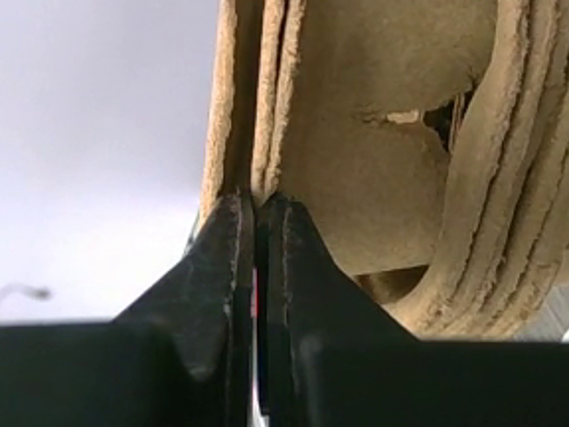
Operator: How far from the camera would you say the point at (93, 228) is?
Robot: 53.1 centimetres.
Operator: How far from the camera would you say the point at (562, 137) is?
Robot: 14.0 centimetres.
Operator: How far from the camera would you say the point at (85, 119) is?
Robot: 46.2 centimetres.
Operator: How far from the camera would you say the point at (131, 218) is?
Robot: 53.2 centimetres.
Operator: How far from the camera would you say the point at (297, 335) is?
Robot: 8.4 centimetres.
Operator: How far from the camera would you say the point at (44, 10) is?
Robot: 40.1 centimetres.
Operator: What's the length of the vector from the point at (562, 137) to the point at (93, 228)?
Robot: 43.1 centimetres.
